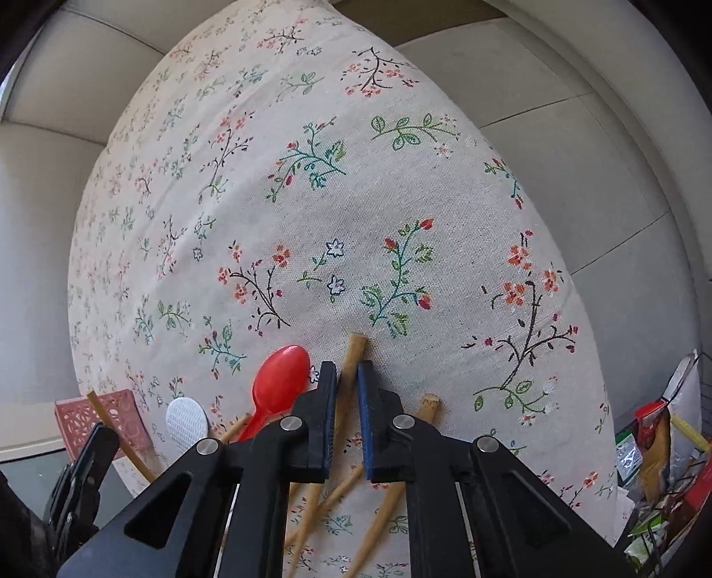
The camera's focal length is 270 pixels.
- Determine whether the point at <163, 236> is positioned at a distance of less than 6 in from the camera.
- No
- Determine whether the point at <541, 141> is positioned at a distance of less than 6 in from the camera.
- No
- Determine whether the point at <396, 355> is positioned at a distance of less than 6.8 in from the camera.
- Yes
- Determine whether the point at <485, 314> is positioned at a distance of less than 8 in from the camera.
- Yes
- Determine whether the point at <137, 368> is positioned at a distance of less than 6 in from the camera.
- No
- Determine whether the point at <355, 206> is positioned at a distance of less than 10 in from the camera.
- Yes
